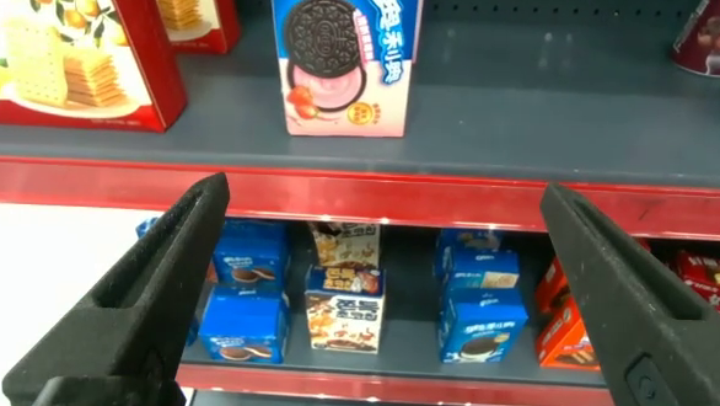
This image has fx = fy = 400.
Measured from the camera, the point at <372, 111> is thirty-one centimetres away.
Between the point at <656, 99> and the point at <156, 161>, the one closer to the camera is the point at <156, 161>.
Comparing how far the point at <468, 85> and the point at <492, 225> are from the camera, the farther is the point at <468, 85>.
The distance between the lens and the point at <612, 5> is forty-nine centimetres.
